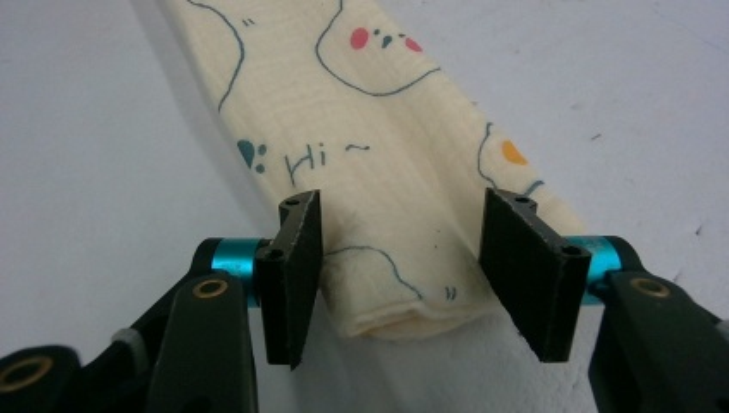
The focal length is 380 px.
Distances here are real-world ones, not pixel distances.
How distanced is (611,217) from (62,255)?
0.173 meters

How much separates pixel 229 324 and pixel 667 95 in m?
0.170

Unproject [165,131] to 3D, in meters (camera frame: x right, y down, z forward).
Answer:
(-0.075, -0.028, 0.140)

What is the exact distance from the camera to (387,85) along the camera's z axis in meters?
0.135

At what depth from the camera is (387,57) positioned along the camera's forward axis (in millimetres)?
140

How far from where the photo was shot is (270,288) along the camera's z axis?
0.224 ft

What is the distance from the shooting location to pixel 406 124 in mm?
124

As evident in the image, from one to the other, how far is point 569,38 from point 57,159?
8.19 inches

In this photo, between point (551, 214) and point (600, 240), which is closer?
point (600, 240)

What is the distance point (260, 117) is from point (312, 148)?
0.024 m

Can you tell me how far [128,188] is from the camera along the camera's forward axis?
0.422 ft

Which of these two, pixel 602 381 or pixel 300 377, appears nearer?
pixel 602 381

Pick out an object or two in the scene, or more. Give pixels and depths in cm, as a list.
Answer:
- cloth [379, 110]: 13.2 cm

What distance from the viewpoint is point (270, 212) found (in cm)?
11.7

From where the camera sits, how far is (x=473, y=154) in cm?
10.9

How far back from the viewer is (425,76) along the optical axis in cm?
12.9

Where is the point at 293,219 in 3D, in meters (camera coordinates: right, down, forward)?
(-0.015, 0.003, 0.082)

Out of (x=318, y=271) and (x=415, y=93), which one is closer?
(x=318, y=271)
